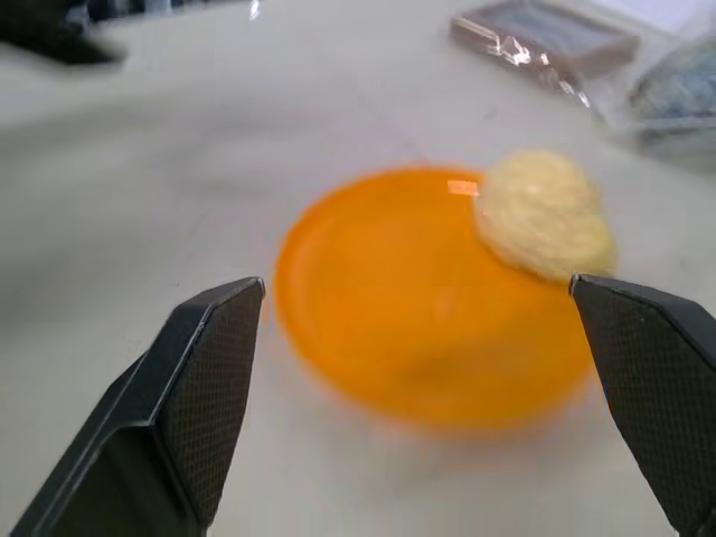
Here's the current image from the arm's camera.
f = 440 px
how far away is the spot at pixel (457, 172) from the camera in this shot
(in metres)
0.332 m
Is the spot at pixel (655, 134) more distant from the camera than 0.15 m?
yes
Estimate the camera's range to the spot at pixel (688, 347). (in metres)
0.065 m
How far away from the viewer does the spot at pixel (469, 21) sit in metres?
0.537 m
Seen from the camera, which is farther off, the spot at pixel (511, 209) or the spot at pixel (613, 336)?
the spot at pixel (511, 209)
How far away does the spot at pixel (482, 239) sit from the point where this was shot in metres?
0.300 m
